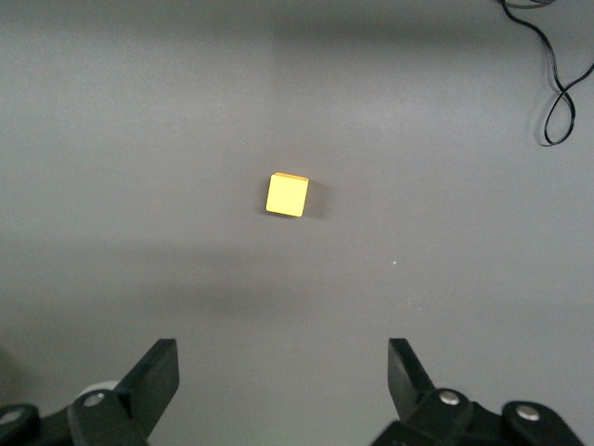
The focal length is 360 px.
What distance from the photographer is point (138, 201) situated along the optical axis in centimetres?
54.8

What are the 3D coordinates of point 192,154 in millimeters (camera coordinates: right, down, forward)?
(-158, -103, 531)

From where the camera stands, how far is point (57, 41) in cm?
50.9

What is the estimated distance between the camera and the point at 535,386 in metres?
0.578

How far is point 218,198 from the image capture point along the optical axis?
0.541 m

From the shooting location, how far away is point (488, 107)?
19.73 inches

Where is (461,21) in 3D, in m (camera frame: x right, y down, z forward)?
(0.220, -0.275, 0.483)

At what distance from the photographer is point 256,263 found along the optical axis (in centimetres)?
55.9

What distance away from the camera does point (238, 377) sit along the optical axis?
59.8 cm

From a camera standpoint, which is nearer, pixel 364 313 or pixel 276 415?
pixel 364 313

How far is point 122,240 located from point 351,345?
0.399 metres

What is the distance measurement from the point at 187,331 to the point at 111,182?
26.3cm

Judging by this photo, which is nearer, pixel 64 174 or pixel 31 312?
pixel 64 174

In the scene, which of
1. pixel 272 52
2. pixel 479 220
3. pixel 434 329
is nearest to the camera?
pixel 272 52

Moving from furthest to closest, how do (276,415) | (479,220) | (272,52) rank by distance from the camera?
(276,415), (479,220), (272,52)

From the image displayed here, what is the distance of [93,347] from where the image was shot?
0.599 meters

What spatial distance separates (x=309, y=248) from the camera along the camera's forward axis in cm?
55.1

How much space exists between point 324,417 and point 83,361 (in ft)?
1.375

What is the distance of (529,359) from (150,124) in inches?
27.20

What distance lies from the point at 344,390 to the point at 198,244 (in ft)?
1.113

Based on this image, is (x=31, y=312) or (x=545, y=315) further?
(x=31, y=312)

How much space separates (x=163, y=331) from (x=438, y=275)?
449 millimetres

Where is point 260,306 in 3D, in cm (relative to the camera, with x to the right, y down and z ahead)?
(-6.2, 13.0, 57.2)
